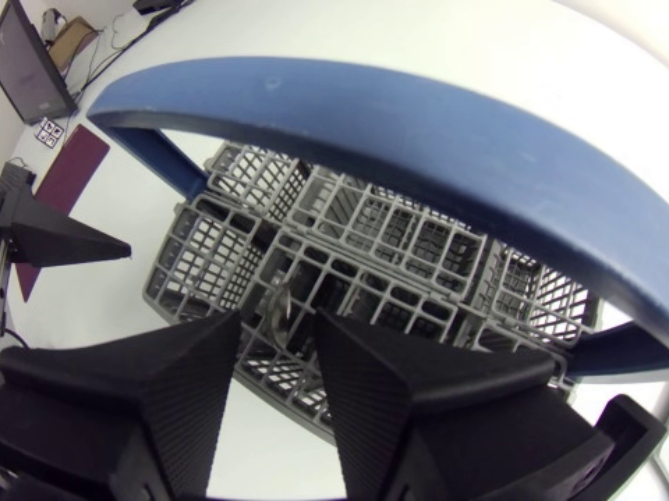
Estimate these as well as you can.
- distance camera to the spot at <257, 35>: 41.1 cm
- the spot at <438, 67> camera range: 30.5 cm
- distance camera to the spot at <508, 366>: 4.8 cm
- measured depth of the spot at <92, 266>: 34.6 cm
- the spot at <388, 36> depth (from camera): 33.9 cm
- the spot at <257, 35> ↔ the spot at <276, 363> distance: 49.0 cm
